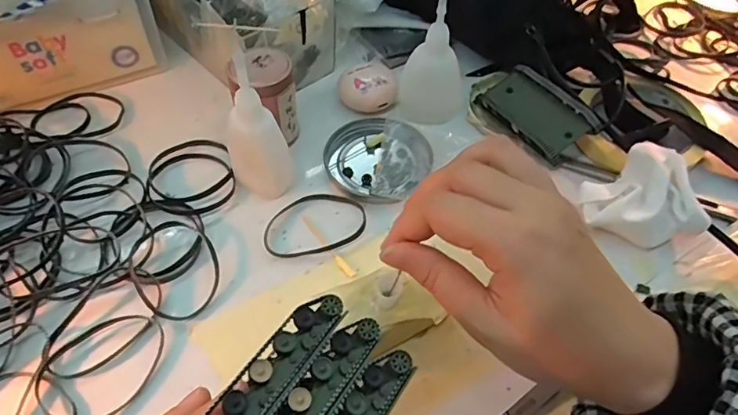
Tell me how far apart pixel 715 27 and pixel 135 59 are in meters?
0.53

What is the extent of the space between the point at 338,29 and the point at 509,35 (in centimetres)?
15.6

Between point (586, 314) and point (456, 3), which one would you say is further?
point (456, 3)

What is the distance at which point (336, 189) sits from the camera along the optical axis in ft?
1.19

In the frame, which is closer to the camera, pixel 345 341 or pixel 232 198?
pixel 345 341

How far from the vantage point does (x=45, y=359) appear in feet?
0.93

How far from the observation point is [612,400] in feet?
0.69

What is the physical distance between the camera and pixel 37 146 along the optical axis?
0.36 m

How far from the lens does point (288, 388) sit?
0.18 metres

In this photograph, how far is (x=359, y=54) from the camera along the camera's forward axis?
1.488 ft

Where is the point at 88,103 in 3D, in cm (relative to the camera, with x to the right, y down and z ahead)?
(-22.7, -8.4, 40.9)

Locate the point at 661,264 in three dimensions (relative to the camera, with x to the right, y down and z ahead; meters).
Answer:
(0.194, 0.038, 0.335)

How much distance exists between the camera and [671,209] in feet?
1.10

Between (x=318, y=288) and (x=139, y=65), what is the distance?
0.857 ft

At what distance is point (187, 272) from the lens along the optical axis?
320mm

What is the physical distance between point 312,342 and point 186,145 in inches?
9.28

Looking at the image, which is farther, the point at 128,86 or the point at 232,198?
the point at 128,86

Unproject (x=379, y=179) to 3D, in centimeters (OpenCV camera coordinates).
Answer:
(0.8, -2.0, 36.8)

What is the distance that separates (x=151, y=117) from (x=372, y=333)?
298 millimetres

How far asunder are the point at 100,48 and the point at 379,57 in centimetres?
22.9

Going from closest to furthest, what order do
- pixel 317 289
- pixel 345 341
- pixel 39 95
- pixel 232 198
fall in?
pixel 345 341, pixel 317 289, pixel 232 198, pixel 39 95

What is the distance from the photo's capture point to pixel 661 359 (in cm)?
20.3

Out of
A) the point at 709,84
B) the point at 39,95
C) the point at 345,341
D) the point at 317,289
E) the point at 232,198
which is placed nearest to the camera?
the point at 345,341
